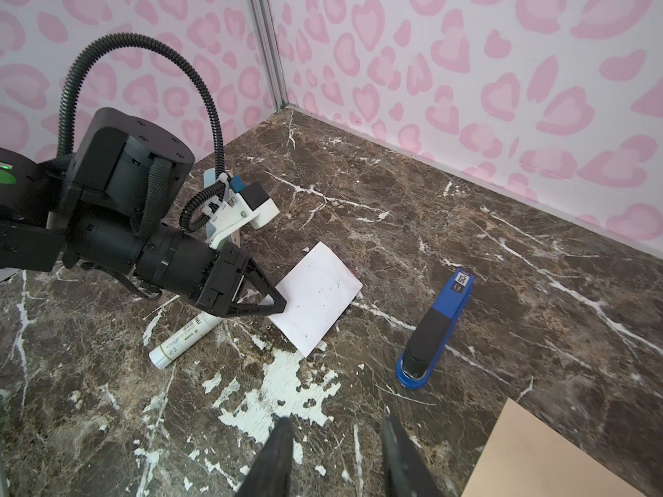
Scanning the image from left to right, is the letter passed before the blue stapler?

yes

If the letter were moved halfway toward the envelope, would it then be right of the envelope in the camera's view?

no

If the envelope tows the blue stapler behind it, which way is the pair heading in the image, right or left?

right

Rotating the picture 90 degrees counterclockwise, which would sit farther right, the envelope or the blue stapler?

the envelope

